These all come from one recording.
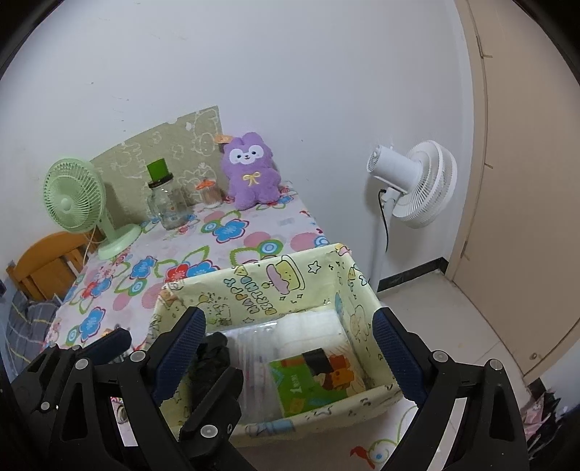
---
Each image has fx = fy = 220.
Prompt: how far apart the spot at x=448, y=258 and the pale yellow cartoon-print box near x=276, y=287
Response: roughly 1298 millimeters

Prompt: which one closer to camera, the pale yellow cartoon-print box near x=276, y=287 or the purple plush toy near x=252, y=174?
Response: the pale yellow cartoon-print box

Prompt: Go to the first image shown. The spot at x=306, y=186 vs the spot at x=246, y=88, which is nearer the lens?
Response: the spot at x=246, y=88

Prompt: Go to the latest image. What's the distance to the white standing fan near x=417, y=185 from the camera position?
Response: roughly 552 millimeters

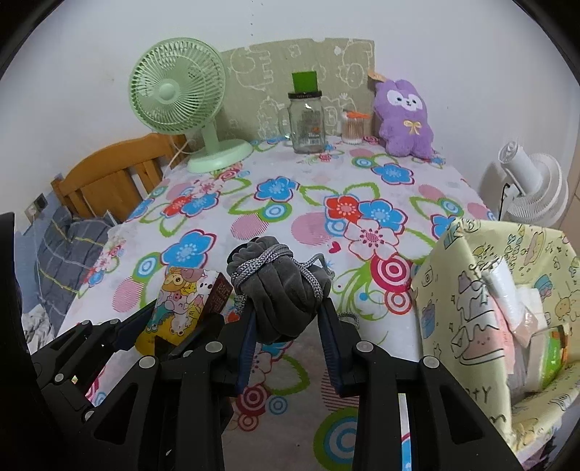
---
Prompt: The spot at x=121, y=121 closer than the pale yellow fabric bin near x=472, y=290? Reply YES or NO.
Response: NO

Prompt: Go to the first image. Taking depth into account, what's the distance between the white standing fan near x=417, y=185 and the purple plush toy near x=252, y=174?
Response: roughly 463 millimeters

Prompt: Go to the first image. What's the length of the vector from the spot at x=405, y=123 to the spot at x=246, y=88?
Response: roughly 561 millimeters

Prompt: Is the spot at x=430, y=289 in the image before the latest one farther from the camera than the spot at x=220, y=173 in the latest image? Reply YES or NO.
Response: YES

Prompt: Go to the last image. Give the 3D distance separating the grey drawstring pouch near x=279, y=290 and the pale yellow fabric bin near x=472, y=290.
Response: roughly 110 millimeters

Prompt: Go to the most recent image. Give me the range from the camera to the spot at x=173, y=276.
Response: roughly 143 millimeters

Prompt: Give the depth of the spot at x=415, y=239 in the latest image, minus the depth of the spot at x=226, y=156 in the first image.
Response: -298 millimeters

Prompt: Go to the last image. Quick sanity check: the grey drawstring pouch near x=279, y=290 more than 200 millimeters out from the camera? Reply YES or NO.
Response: NO

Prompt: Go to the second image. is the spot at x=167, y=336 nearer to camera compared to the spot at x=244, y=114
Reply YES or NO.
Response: YES

